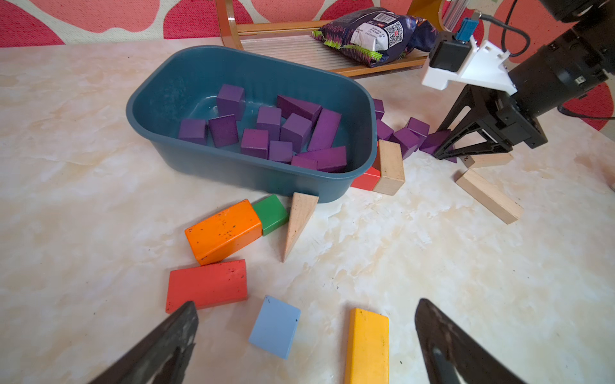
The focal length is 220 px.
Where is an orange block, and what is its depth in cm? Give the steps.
Pixel: (225, 232)
Edge pixels: (215, 214), (234, 252)
Span in the image = √((234 - 215)² + (252 - 214)²) = 42 px
Real span ≈ 3.6 cm
Depth = focal length × real span / span in the image = 220 × 3.6 / 42 = 18.9 cm
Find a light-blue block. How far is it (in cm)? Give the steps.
Pixel: (272, 336)
Edge pixels: (256, 319), (294, 334)
Span in the image = √((294 - 256)² + (334 - 319)²) = 41 px
Real span ≈ 2.9 cm
Depth = focal length × real span / span in the image = 220 × 2.9 / 41 = 15.6 cm
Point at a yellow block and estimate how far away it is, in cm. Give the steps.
Pixel: (368, 331)
Edge pixels: (347, 346), (388, 346)
Span in the image = 388 - 347 = 41 px
Real span ≈ 3.3 cm
Depth = focal length × real span / span in the image = 220 × 3.3 / 41 = 17.7 cm
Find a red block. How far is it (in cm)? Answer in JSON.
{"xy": [212, 284], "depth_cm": 17.5}
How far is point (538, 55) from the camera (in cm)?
21.2
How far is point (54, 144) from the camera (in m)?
0.241
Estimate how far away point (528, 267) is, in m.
0.243
